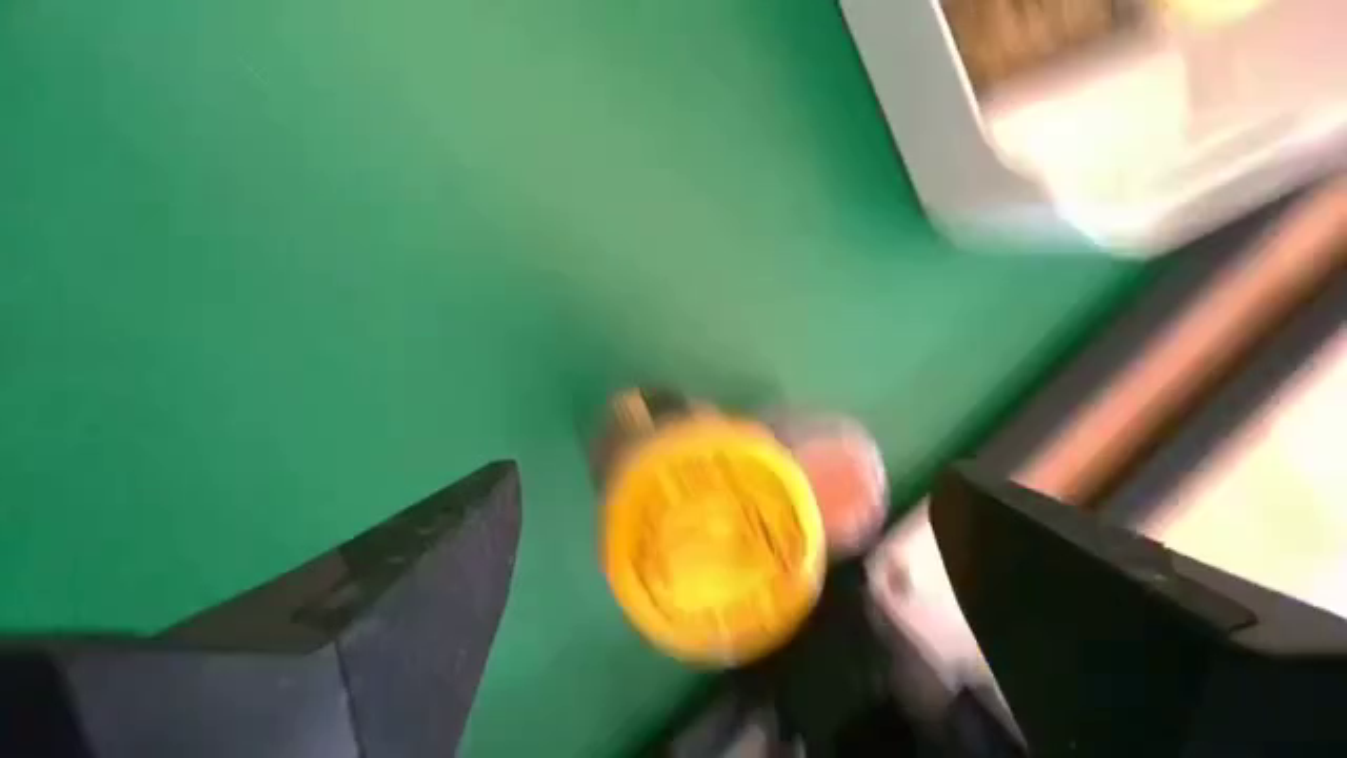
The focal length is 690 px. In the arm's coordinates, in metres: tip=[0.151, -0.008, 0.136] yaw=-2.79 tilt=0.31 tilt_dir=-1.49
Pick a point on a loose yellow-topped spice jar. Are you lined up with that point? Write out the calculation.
Loose yellow-topped spice jar: at (712, 540)
Going straight down, the gripper lands at: (695, 437)
Error right in the image ≈ 0.005 m
Error up in the image ≈ -0.025 m
Image right, in the arm's axes = (cos(yaw), sin(yaw)) = (cos(-2.79), sin(-2.79)) = (-0.939, -0.344)
Image up, in the arm's axes = (-sin(yaw), cos(yaw)) = (0.344, -0.939)
Move = error right · image right + error up · image up = 0.005 · (-0.939, -0.344) + (-0.025) · (0.344, -0.939) = (-0.013, 0.022) m
Goal = tip + move = (0.151, -0.008) + (-0.013, 0.022) = (0.138, 0.014) m
Length of the move = √((-0.013)² + 0.022²) = 0.026 m
Lined up (within 0.02 m)? 0.026 ≥ 0.02, so no
